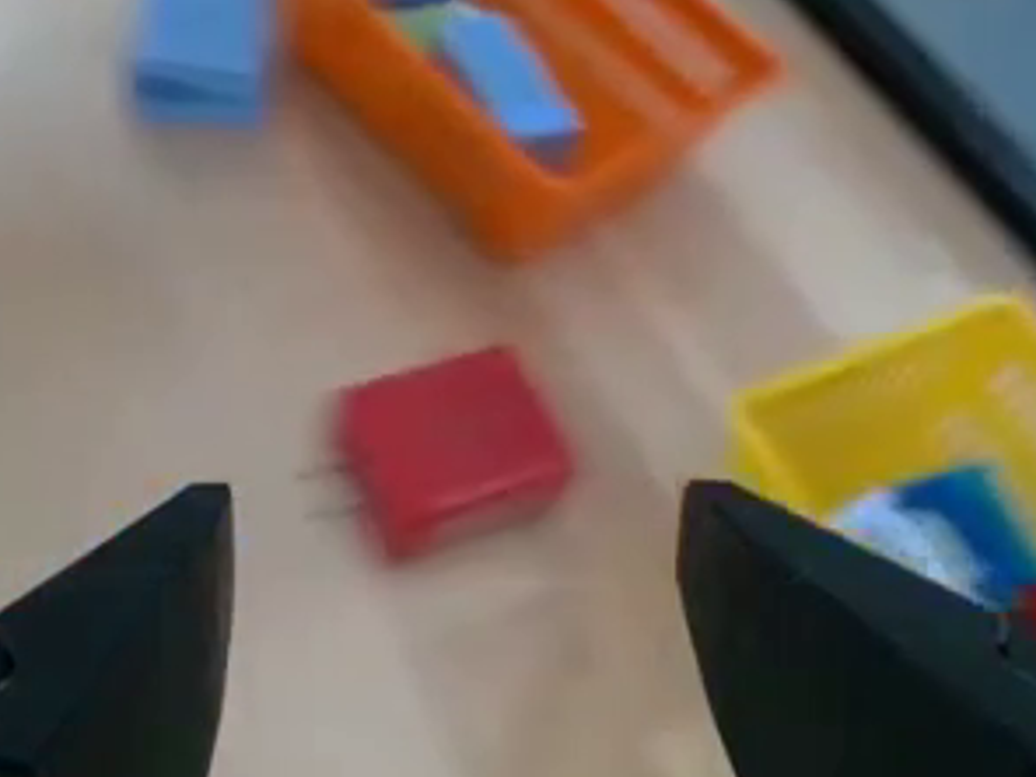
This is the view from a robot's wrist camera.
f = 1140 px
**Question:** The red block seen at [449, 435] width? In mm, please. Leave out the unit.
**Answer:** 58

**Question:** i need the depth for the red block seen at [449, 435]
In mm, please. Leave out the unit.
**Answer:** 310

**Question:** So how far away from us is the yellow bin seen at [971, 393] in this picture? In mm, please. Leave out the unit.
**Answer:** 346

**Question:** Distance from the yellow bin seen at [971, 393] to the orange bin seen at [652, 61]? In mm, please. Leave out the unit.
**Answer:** 157

